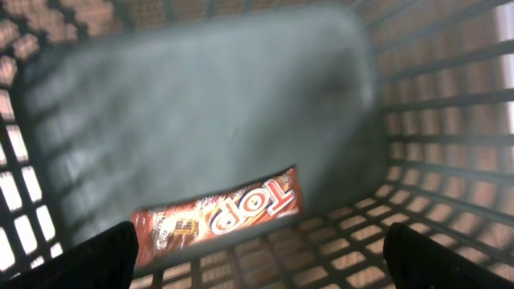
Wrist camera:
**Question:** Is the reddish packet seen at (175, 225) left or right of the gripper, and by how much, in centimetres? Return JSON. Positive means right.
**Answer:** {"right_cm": -8.2}

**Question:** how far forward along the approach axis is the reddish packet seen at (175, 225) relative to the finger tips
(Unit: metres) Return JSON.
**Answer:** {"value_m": 0.124}

